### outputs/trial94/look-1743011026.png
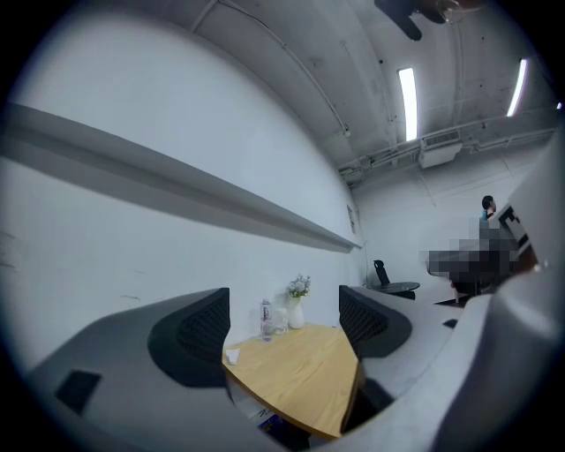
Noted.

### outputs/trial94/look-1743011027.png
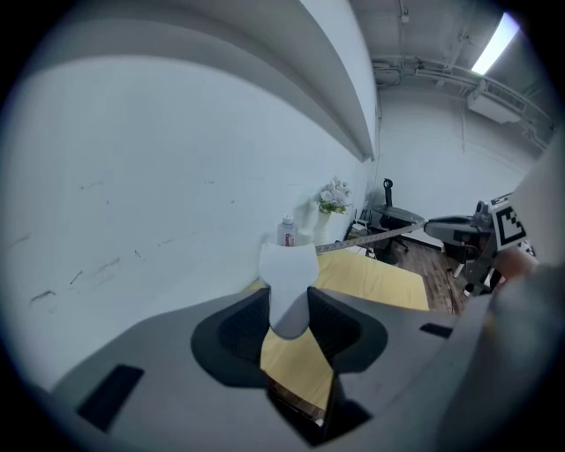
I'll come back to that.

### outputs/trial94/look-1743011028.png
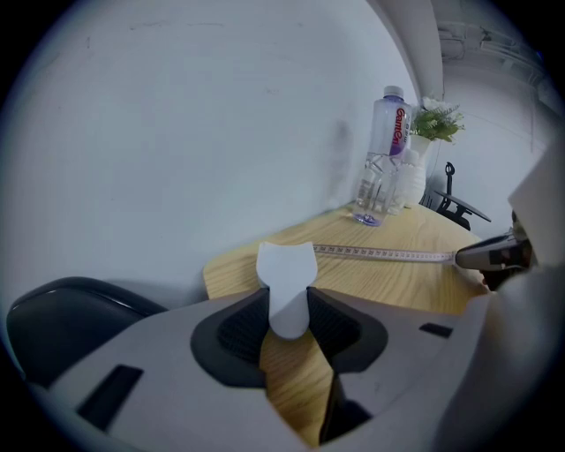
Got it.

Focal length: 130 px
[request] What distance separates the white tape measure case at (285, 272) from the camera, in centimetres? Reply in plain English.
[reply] 11 cm, roughly.
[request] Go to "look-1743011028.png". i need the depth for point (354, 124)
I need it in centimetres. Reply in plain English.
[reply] Estimated at 20 cm.
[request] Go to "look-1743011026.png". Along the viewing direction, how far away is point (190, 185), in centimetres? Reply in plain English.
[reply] It's about 55 cm away.
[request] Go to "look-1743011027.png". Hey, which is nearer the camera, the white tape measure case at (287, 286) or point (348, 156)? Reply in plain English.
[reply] Closer: the white tape measure case at (287, 286)
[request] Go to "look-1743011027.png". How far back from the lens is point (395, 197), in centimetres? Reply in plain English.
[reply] I'd estimate 212 cm.
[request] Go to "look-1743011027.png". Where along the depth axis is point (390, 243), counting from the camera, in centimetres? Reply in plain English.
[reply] Roughly 183 cm from the viewpoint.
